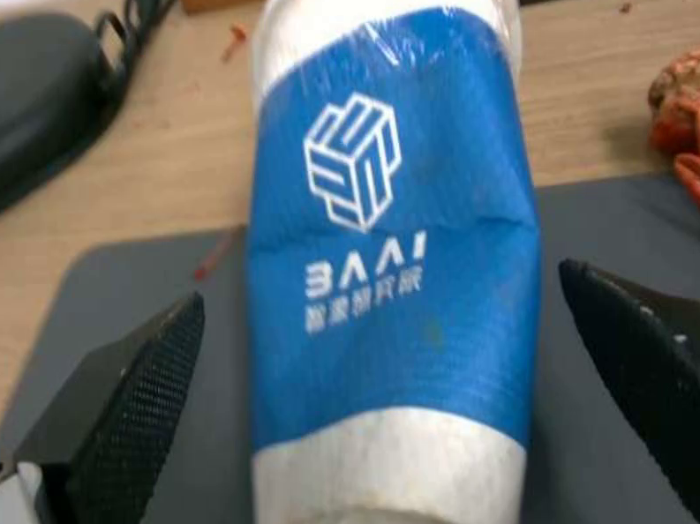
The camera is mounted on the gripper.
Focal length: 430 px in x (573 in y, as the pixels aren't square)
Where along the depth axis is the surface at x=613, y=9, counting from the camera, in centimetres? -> I'd say 27.3 cm.
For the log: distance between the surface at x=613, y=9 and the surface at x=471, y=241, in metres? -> Around 0.235 m, point to point.
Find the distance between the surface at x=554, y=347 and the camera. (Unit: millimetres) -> I'd say 159 mm.
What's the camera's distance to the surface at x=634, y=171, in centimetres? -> The surface at x=634, y=171 sits about 19.8 cm away.
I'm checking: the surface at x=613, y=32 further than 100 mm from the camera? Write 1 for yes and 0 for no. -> 1
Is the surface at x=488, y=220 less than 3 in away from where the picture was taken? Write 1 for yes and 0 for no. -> 0
